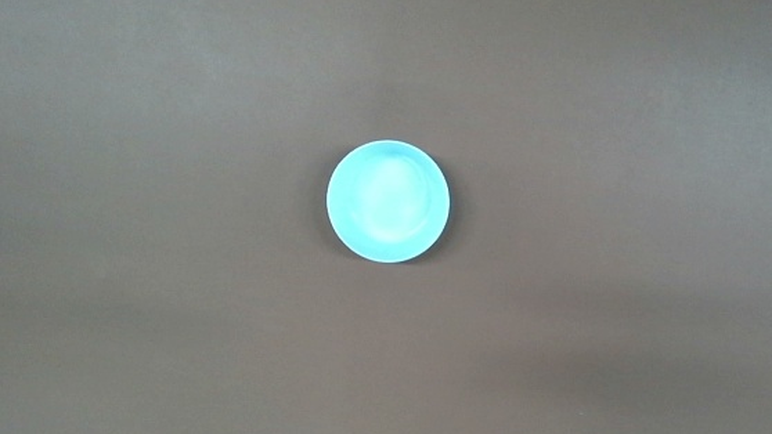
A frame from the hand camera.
Report the depth value at the blue bowl seen at (x=389, y=190). Use millimetres. -> Around 562 millimetres
I'd like to know the width of the blue bowl seen at (x=389, y=190). Use millimetres. -> Around 124 millimetres
